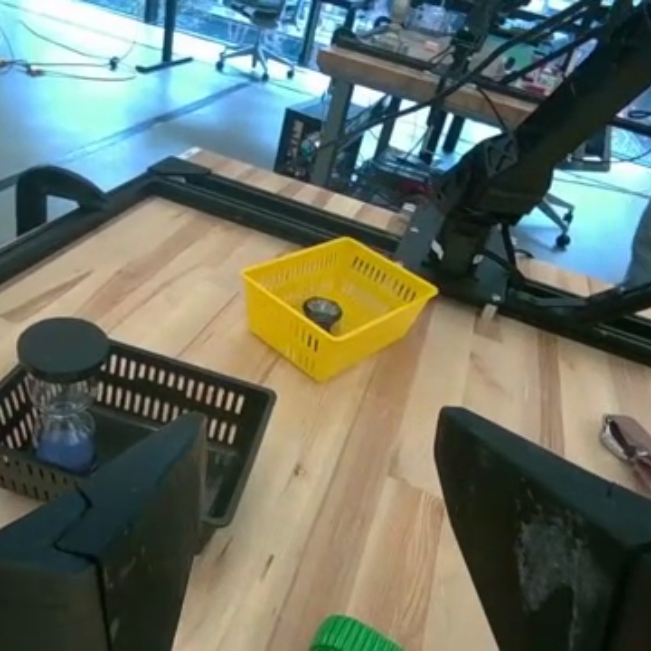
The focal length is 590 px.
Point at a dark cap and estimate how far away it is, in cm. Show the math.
Position in the image: (64, 344)
Edge pixels: (17, 350), (109, 350)
Size in pixels = 109 - 17 = 92 px
Physical size ~ 4.5 cm
Depth = focal length * physical size / size in pixels = 590 * 4.5 / 92 = 28.9 cm
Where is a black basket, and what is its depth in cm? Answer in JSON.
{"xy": [152, 387], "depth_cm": 39.4}
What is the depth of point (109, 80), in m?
3.97
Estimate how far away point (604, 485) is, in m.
0.07
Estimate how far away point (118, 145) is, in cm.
308.7
